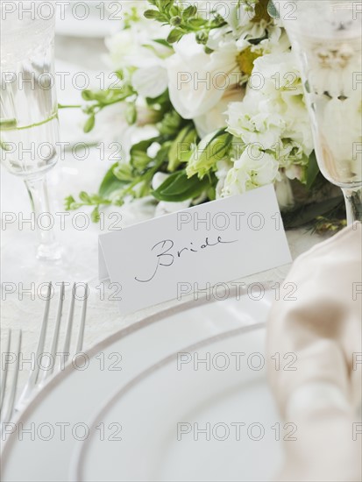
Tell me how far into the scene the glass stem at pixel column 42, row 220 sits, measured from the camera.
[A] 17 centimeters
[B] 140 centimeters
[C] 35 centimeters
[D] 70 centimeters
D
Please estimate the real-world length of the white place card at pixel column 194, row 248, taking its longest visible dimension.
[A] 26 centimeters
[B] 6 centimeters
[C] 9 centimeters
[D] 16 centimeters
C
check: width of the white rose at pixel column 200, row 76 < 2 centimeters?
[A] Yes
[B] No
B
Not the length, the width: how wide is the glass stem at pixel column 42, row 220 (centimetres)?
1 centimeter.
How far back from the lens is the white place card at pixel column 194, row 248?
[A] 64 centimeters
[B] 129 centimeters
A
